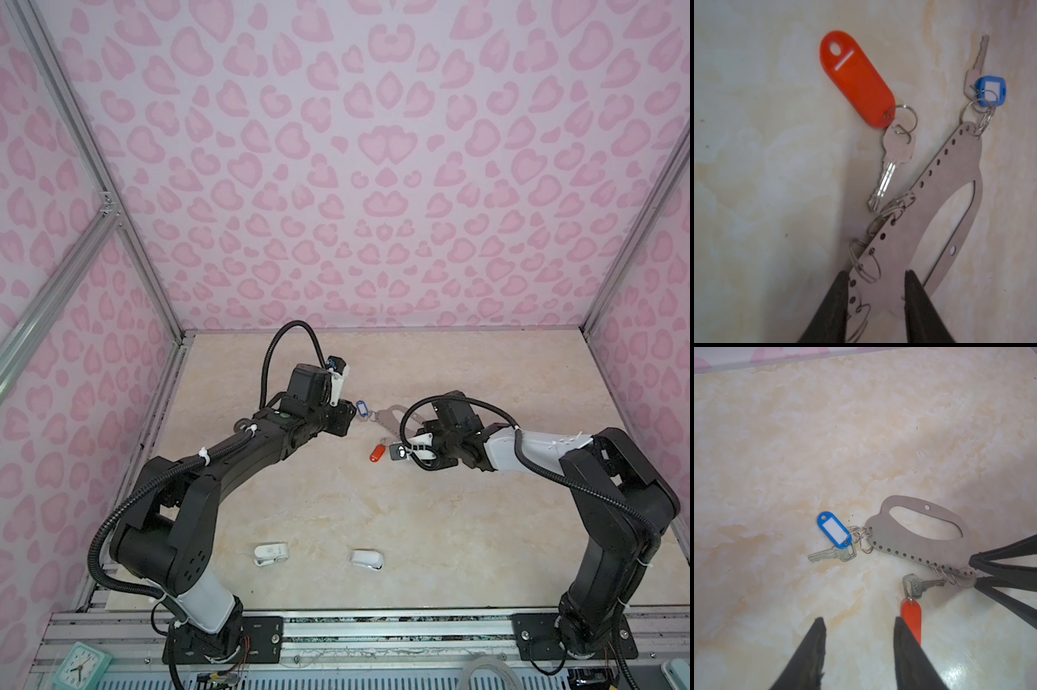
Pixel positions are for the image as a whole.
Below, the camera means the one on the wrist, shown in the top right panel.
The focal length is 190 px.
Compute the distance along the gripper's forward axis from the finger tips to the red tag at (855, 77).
~0.042 m.
